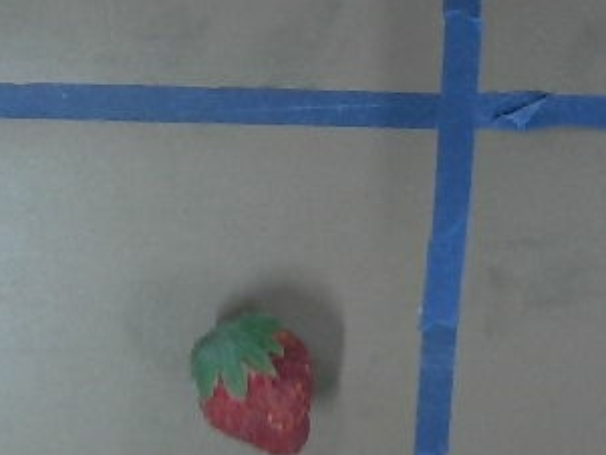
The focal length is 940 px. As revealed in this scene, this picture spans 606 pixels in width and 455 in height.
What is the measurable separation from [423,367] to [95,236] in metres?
0.100

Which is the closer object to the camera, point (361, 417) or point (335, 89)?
point (335, 89)

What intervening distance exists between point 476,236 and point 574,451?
0.073 metres

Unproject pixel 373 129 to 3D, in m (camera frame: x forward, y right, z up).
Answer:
(0.253, 0.019, 0.027)

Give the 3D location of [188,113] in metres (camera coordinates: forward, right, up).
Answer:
(0.250, -0.031, 0.031)

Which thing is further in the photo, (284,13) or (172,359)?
(172,359)

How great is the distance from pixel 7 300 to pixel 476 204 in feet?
0.440

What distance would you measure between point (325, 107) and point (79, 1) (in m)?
0.071

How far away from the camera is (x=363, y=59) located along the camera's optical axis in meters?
0.248

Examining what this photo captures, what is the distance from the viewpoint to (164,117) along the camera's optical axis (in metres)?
0.251

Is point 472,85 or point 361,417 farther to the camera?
point 361,417

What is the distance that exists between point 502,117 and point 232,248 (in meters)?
0.082

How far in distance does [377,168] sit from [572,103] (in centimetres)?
5.5

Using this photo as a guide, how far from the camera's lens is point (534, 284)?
26.7 cm

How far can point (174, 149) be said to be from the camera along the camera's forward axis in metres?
0.253

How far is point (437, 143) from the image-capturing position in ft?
0.836

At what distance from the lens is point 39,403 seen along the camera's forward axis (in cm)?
27.3

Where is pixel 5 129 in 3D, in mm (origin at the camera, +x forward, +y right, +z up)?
(250, -81, 26)

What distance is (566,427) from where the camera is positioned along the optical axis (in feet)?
0.917

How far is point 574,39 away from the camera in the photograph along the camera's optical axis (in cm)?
24.8

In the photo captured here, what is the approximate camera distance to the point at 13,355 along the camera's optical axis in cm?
26.8
